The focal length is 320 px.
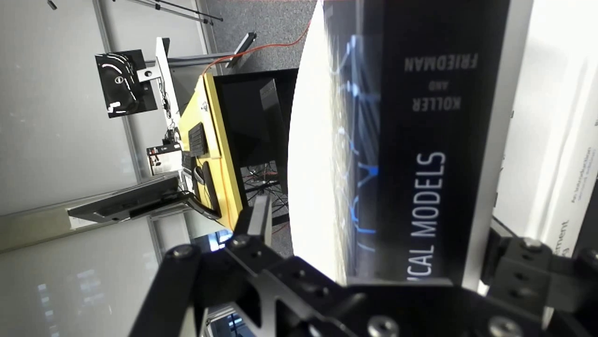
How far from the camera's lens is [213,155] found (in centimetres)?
127.6

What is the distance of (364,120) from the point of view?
0.101 meters

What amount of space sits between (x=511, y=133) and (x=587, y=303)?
12.8 cm

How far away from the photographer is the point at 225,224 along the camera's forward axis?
1.385 m

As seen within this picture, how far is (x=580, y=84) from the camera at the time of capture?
17.7 centimetres

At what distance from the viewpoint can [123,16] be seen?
10.713 feet

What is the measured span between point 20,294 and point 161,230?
1296mm

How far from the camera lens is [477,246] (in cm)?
11.4

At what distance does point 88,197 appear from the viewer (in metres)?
3.196

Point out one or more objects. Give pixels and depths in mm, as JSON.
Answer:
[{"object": "thick dark-blue book", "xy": [435, 154], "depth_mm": 103}]

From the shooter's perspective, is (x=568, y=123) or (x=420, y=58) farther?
(x=568, y=123)

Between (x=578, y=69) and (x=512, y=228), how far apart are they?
99 millimetres

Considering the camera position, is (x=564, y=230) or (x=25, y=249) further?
(x=25, y=249)

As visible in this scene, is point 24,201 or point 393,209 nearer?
point 393,209

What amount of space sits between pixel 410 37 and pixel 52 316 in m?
4.028

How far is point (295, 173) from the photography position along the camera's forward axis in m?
0.599

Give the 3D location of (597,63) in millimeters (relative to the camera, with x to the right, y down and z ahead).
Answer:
(161, -56, 170)

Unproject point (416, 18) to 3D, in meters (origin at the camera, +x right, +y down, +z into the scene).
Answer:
(0.034, -0.041, 0.088)
